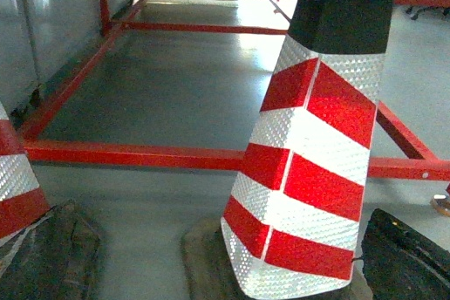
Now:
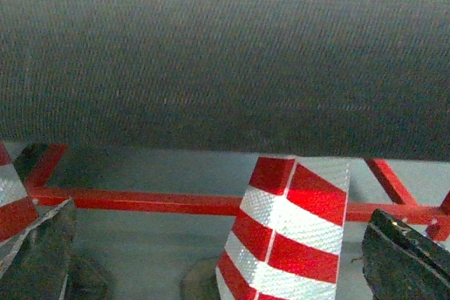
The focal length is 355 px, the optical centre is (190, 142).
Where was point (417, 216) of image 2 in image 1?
[438, 171]
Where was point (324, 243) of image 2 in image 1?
[349, 169]
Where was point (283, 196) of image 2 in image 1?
[303, 107]
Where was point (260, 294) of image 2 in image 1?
[273, 230]
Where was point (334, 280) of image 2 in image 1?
[357, 217]
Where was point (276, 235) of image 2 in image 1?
[294, 155]
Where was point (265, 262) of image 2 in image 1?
[280, 191]
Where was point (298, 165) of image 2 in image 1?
[321, 65]
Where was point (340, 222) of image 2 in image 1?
[367, 144]
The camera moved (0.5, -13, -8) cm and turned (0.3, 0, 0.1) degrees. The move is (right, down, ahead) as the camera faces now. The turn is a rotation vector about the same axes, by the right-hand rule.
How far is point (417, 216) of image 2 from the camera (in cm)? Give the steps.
In image 1: (438, 171)
Lens distortion: small
With the camera's turn undone = (438, 171) rotated by (-0.3, 0, -0.1) degrees = (438, 172)
Disparity in y = 172 - 216 = -44 px
Pixels from centre = 172 - 142 = 30 px
Depth = (focal length * move down - pixels from centre * move ahead) / disparity = (355 * (-13) - 30 * (-8)) / (-44) = (-4615 - (-240)) / (-44) = -4375 / (-44) = 99.4 cm
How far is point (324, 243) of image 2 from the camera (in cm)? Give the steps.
In image 1: (349, 169)
Lens distortion: small
With the camera's turn undone = (349, 169) rotated by (-0.3, 0, -0.1) degrees = (349, 171)
Disparity in y = 171 - 243 = -72 px
Pixels from centre = 171 - 142 = 29 px
Depth = (focal length * move down - pixels from centre * move ahead) / disparity = (355 * (-13) - 29 * (-8)) / (-72) = (-4615 - (-232)) / (-72) = -4383 / (-72) = 60.9 cm
